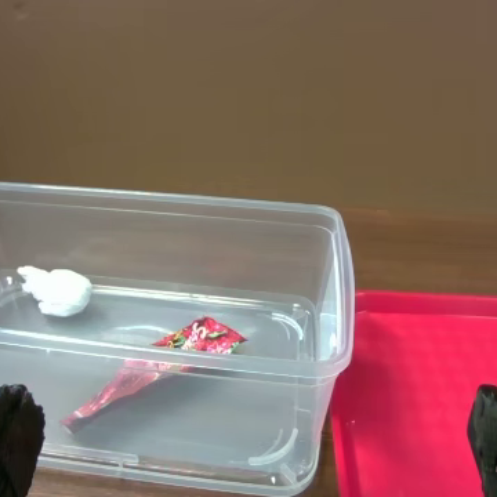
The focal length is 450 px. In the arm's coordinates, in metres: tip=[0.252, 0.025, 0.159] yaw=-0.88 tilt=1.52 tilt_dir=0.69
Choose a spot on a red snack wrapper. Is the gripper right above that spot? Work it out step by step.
Red snack wrapper: at (205, 337)
Where the gripper would land: below the picture
Gap right in the picture ≈ -0.036 m
Gap up in the picture ≈ 0.206 m
Picture right, in the arm's axes = (cos(yaw), sin(yaw)) = (cos(-0.88), sin(-0.88)) = (0.637, -0.771)
Picture up, in the arm's axes = (-sin(yaw), cos(yaw)) = (0.771, 0.637)
Move = gap right × picture right + gap up × picture up = -0.036 × (0.637, -0.771) + 0.206 × (0.771, 0.637) = (0.136, 0.159) m
Target = tip + move = (0.252, 0.025) + (0.136, 0.159) = (0.388, 0.184) m
Distance to move = √(0.136² + 0.159²) = 0.209 m
Lined up (within 0.02 m)? 0.209 ≥ 0.02, so no
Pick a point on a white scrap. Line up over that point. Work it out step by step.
White scrap: at (60, 289)
Where the gripper would land: below the picture
Gap right in the picture ≈ -0.164 m
Gap up in the picture ≈ 0.249 m
Picture right, in the arm's axes = (cos(yaw), sin(yaw)) = (cos(-0.88), sin(-0.88)) = (0.637, -0.771)
Picture up, in the arm's axes = (-sin(yaw), cos(yaw)) = (0.771, 0.637)
Move = gap right × picture right + gap up × picture up = -0.164 × (0.637, -0.771) + 0.249 × (0.771, 0.637) = (0.088, 0.285) m
Target = tip + move = (0.252, 0.025) + (0.088, 0.285) = (0.340, 0.310) m
Distance to move = √(0.088² + 0.285²) = 0.298 m
Lined up already (within 0.02 m)? 0.298 ≥ 0.02, so no
